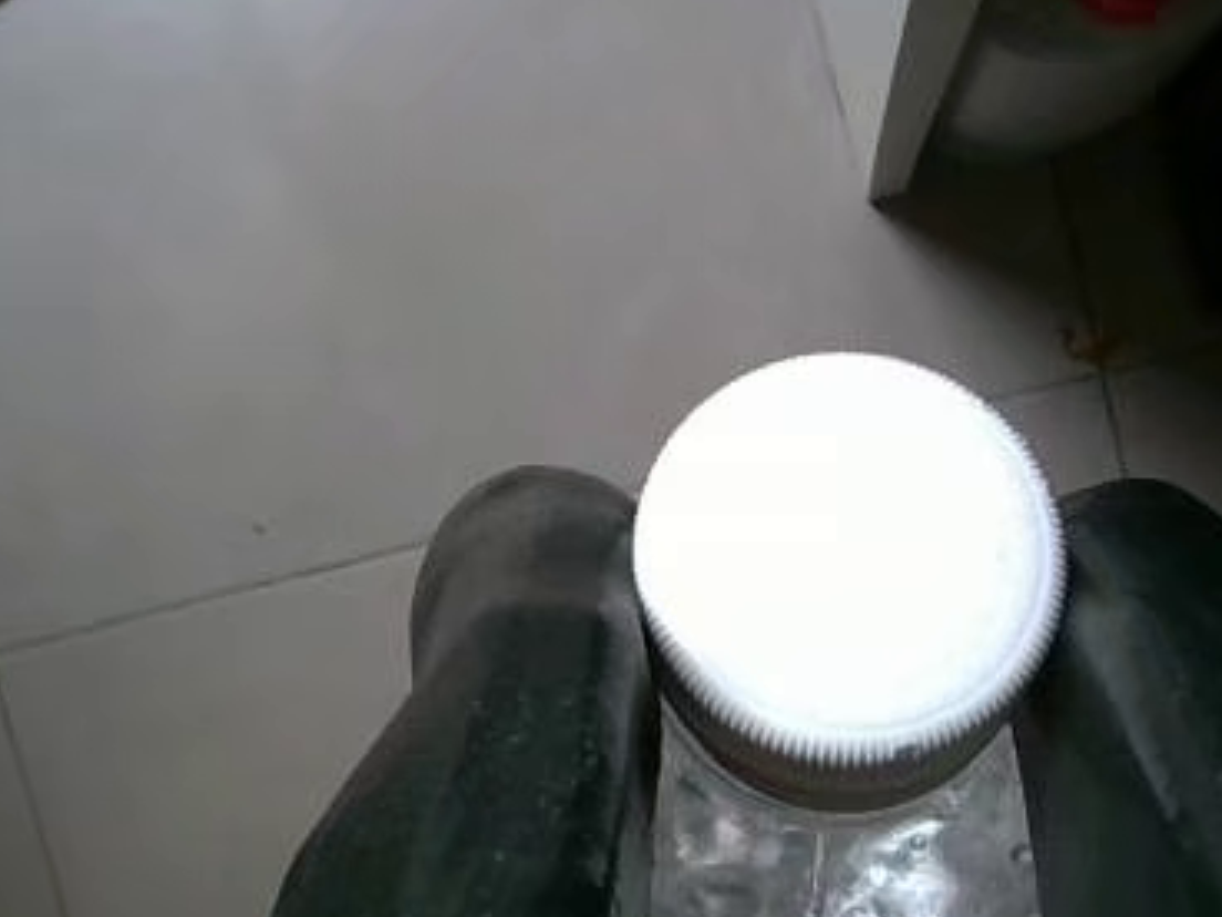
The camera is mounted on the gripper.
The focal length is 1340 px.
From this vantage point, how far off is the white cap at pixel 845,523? Approximately 8.5cm.
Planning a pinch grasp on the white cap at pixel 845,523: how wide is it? My estimate is 2.6cm.
